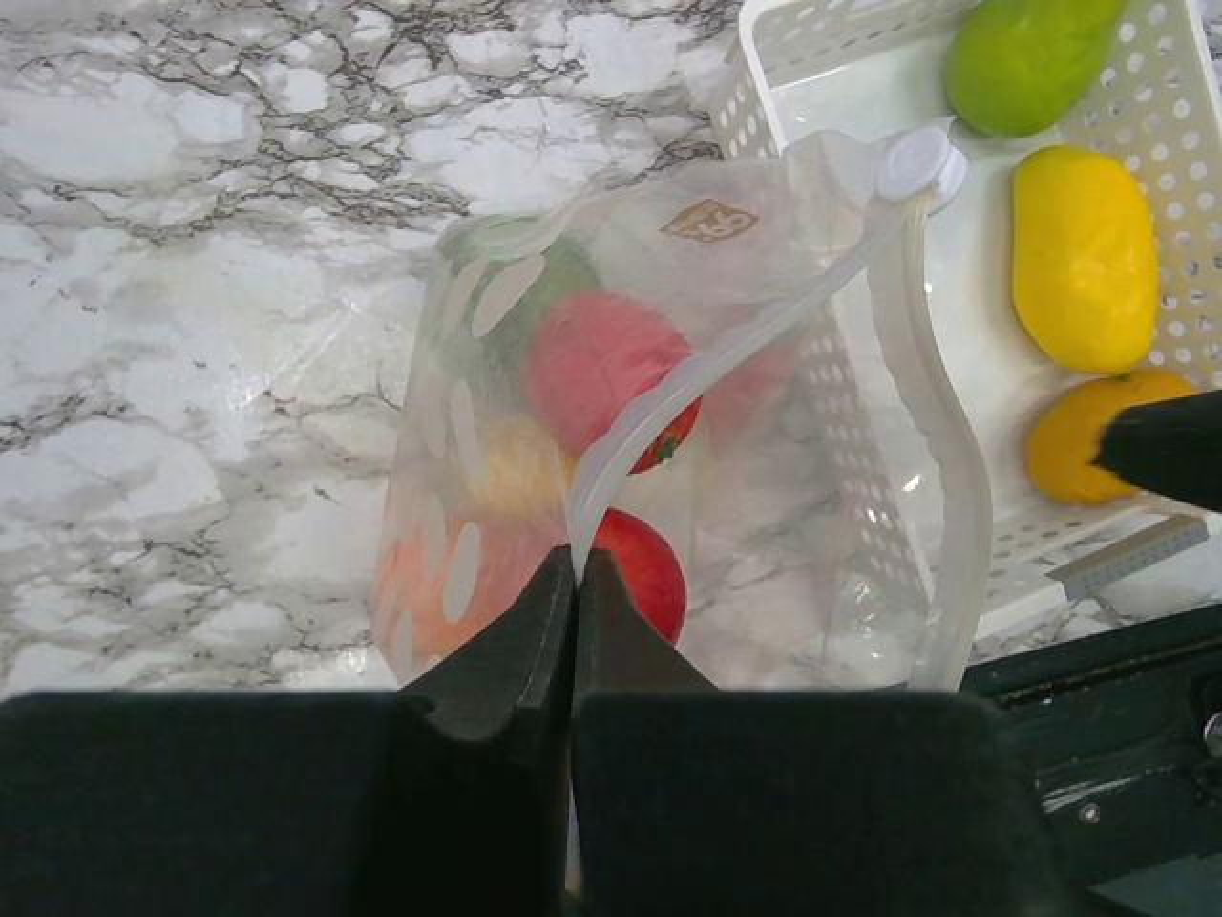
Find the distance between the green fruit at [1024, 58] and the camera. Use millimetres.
338 mm.
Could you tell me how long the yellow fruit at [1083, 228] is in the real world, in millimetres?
112 mm.
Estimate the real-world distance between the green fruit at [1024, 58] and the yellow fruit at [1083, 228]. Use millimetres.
86 mm.
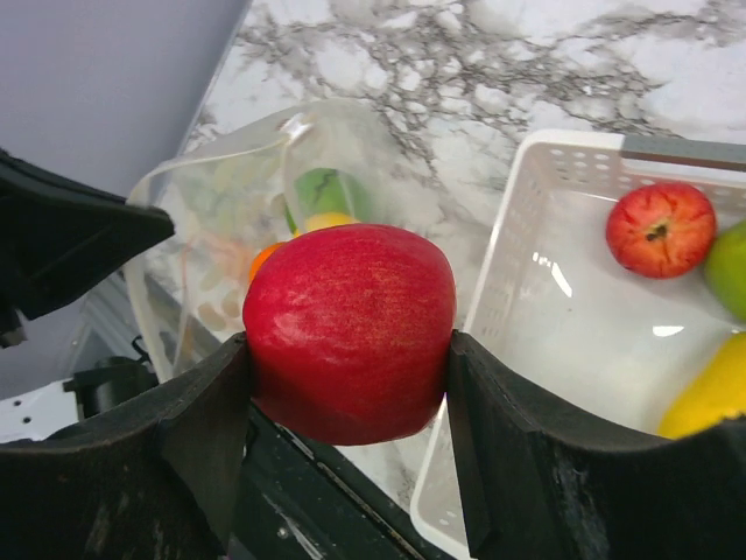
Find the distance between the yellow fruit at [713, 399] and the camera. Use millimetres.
272 mm.
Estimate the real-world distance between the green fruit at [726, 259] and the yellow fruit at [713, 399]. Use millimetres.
85 mm.
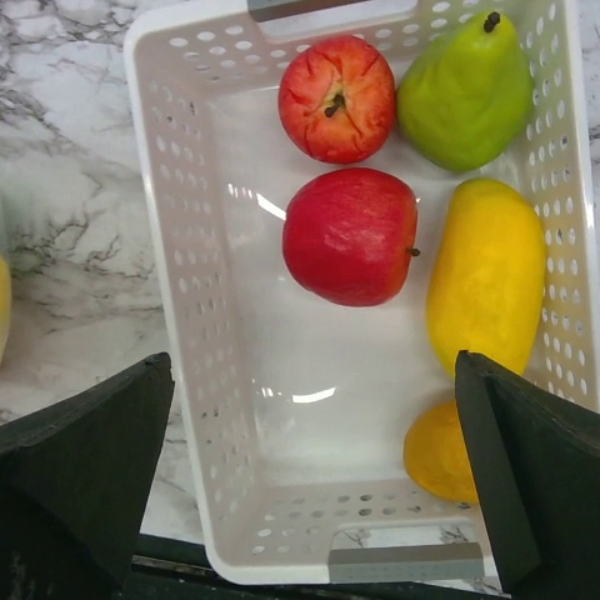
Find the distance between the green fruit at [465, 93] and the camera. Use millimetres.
226 mm.
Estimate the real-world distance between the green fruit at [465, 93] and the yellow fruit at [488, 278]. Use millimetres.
91 mm.
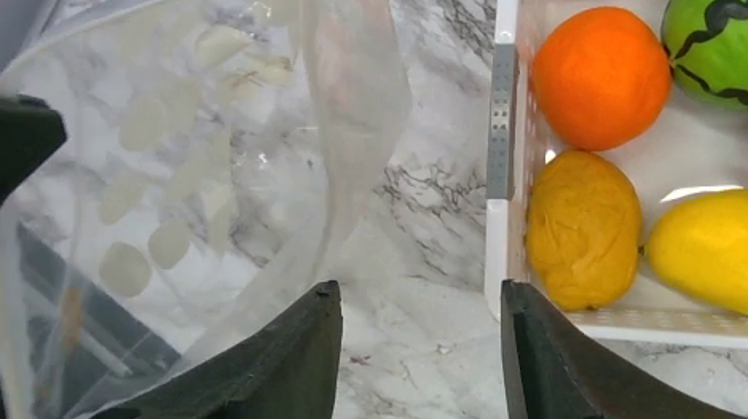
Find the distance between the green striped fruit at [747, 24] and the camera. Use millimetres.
292 mm.
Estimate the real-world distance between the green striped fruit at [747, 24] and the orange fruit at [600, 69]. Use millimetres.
70 mm.
